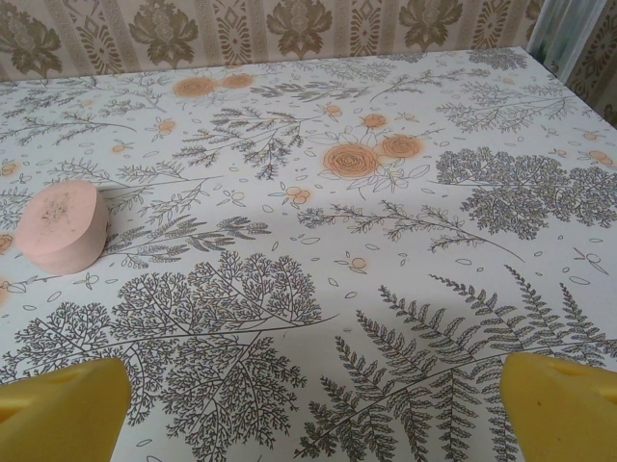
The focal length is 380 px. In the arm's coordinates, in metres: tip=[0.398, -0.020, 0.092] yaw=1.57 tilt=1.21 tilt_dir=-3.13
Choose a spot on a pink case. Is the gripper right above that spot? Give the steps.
Pink case: at (63, 226)
Spot straight below the gripper: (321, 454)
Gap right in the image ≈ -0.135 m
Gap up in the image ≈ 0.103 m
Image right, in the arm's axes = (cos(yaw), sin(yaw)) = (cos(1.57), sin(1.57)) = (0.001, 1.000)
Image up, in the arm's axes = (-sin(yaw), cos(yaw)) = (-1.000, 0.001)
Move = gap right × image right + gap up × image up = -0.135 × (0.001, 1.000) + 0.103 × (-1.000, 0.001) = (-0.103, -0.135) m
New position = tip + move = (0.398, -0.020) + (-0.103, -0.135) = (0.295, -0.155) m
Distance to move = √((-0.103)² + (-0.135)²) = 0.170 m
Lined up (within 0.02 m)? 0.170 ≥ 0.02, so no
